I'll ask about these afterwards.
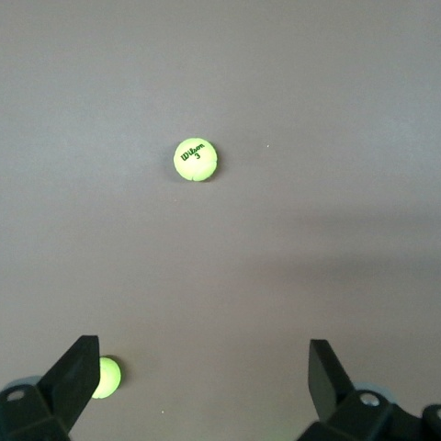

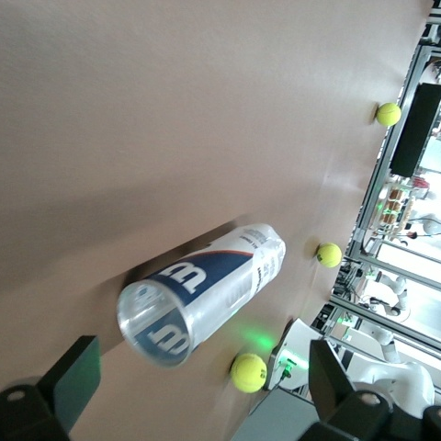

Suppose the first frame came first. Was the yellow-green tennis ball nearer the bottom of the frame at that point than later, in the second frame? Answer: no
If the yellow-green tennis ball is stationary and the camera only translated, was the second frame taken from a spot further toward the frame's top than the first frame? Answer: yes
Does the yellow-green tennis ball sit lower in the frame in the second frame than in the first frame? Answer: yes
